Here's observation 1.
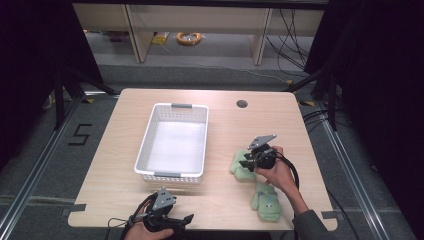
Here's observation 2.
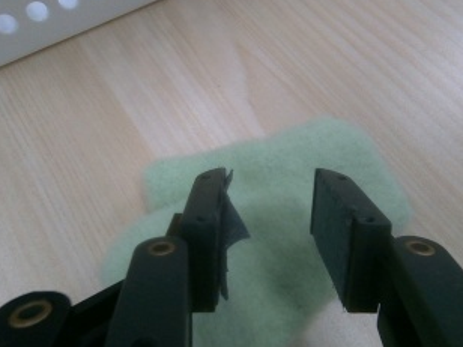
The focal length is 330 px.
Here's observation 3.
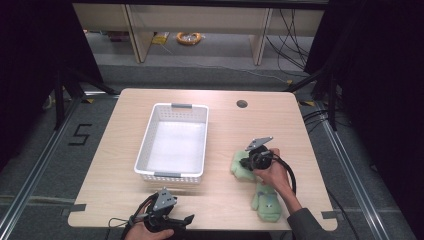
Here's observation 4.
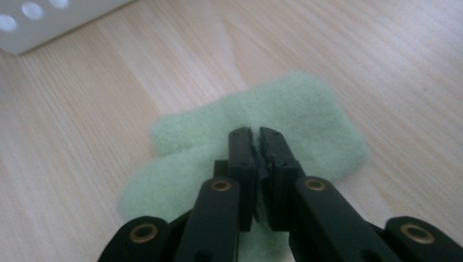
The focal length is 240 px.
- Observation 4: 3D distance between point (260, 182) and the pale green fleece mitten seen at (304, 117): 4 centimetres
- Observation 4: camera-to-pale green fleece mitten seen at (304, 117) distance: 11 centimetres
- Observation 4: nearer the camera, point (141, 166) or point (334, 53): point (141, 166)
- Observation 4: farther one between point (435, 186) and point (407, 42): point (407, 42)
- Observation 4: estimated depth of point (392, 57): 15 centimetres
